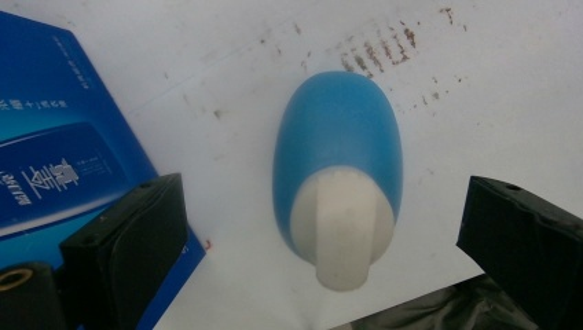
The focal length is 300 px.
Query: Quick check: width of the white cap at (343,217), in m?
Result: 0.032 m
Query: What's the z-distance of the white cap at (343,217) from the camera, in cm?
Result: 8.6 cm
